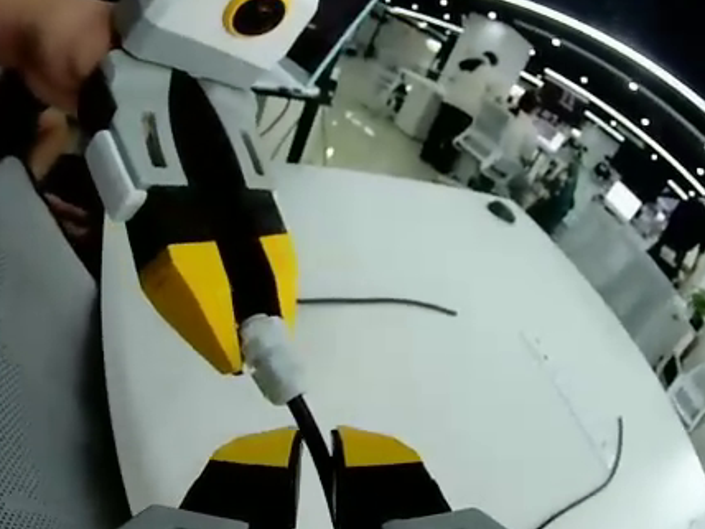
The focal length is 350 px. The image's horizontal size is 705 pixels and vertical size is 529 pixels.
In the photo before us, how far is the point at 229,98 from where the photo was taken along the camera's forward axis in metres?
0.14

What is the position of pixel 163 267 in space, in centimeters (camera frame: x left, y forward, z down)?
(5.6, 9.4, 0.1)

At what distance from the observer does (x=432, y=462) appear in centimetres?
30.0

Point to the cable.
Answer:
(317, 449)

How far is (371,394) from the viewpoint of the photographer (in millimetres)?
334

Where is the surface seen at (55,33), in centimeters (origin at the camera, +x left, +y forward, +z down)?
(13.8, 9.3, -11.4)

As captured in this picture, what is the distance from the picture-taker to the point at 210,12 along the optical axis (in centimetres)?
9.3

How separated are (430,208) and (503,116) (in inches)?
96.27

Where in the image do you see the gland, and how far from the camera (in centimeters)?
(274,360), 10.9 centimeters

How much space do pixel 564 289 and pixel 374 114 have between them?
13.596ft

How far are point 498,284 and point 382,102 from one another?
4381mm

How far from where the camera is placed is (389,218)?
0.63 meters

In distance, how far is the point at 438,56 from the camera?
15.348ft

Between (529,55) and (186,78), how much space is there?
610.5 cm

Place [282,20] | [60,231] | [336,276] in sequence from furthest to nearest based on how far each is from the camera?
[336,276] → [60,231] → [282,20]

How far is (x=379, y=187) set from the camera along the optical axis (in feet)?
2.35

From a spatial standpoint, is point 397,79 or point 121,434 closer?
point 121,434

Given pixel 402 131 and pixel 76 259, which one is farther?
pixel 402 131

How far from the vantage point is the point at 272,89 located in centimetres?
50.4
